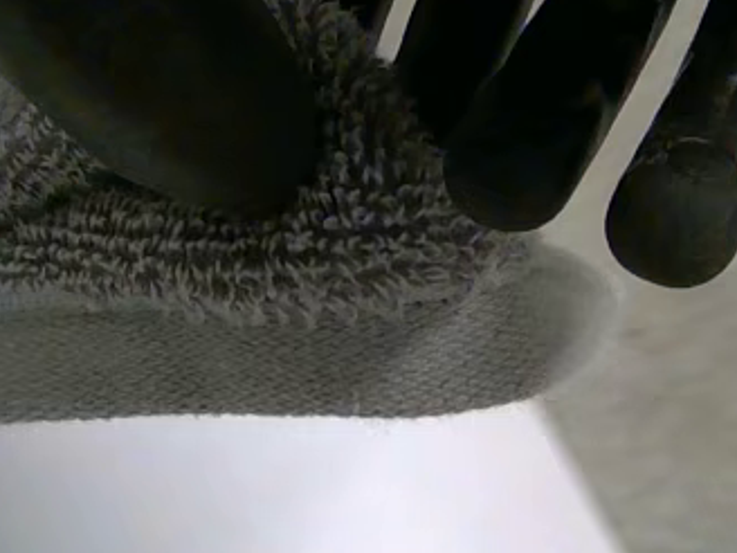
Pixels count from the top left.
Q1. Of pixel (663, 448) and pixel (457, 531), which one is farther from the camera?
A1. Pixel (663, 448)

Q2. Under 300 mm from the camera, pixel (729, 291)?
A2. Nope

Q3. What's the camera depth reading for pixel (641, 360)?
A3. 699 mm

Q4. Camera distance of pixel (526, 515)?
A4. 636 mm

Q5. Let me know the depth of pixel (713, 327).
A5. 666 mm

Q6. What's the z-distance of pixel (637, 511) from the camera?
A6. 722 mm

